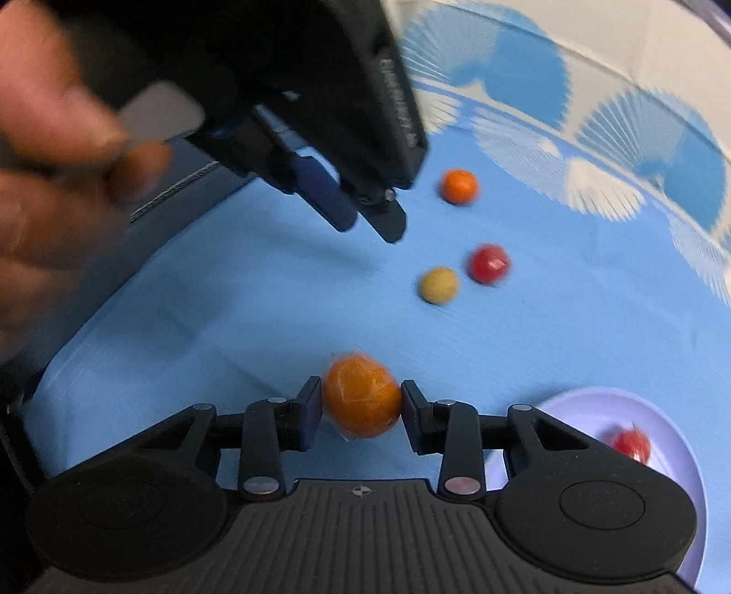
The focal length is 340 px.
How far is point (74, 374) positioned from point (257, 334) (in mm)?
147

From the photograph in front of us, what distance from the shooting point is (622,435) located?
0.157 metres

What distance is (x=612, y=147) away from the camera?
354 mm

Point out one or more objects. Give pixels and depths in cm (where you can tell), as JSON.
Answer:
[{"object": "white plate", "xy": [676, 457]}, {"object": "wrapped orange fruit", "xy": [361, 398], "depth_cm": 12.6}]

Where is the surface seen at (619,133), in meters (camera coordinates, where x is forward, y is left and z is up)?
(0.336, -0.368, 0.245)

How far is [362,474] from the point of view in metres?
0.161

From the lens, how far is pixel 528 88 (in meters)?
0.373

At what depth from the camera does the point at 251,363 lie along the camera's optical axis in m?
0.197

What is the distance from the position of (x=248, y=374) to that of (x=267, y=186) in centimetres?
18.8

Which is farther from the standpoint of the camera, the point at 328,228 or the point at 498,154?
the point at 498,154

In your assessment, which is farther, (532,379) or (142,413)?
(532,379)

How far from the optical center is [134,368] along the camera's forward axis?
187 millimetres

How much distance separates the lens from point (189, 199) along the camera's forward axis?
272mm

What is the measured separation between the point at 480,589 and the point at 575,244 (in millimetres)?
335

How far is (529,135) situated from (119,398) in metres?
0.548

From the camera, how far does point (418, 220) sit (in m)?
0.292

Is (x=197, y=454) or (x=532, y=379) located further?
(x=532, y=379)

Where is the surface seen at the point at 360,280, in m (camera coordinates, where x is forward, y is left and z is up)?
(0.243, 0.000, 0.018)
